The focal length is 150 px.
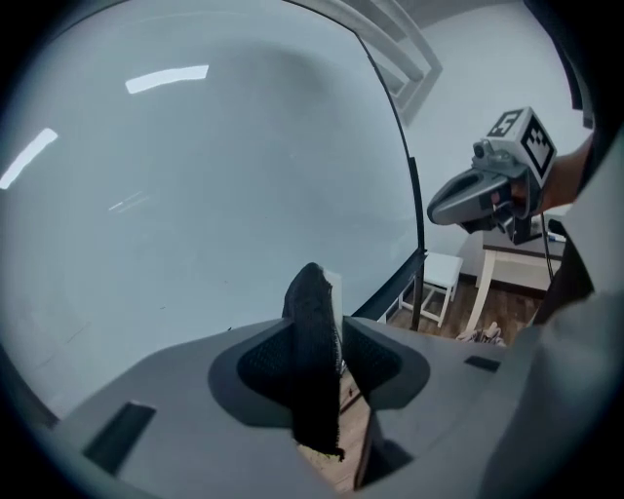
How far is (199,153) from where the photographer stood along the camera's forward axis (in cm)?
12.3

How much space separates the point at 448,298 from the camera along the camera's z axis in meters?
0.80

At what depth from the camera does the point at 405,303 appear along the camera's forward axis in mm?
1198

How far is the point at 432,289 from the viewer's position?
1.19 metres

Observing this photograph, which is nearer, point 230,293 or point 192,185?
point 192,185

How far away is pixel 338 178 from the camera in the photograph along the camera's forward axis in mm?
238

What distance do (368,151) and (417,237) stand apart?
0.37 m

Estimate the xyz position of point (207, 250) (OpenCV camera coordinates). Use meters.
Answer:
(-0.122, 0.003, 0.144)

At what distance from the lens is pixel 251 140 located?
0.15m

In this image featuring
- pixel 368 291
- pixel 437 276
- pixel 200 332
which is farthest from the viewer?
pixel 437 276

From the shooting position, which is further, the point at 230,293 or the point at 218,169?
the point at 230,293

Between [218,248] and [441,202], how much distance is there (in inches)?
10.91

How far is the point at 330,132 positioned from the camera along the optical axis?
21.7 centimetres

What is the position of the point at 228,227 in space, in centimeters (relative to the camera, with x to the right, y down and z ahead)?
(-10.0, -2.4, 15.5)

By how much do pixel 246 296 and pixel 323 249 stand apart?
0.439ft

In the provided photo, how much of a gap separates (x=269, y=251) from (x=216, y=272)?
0.07 meters

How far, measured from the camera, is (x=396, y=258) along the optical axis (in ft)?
1.27
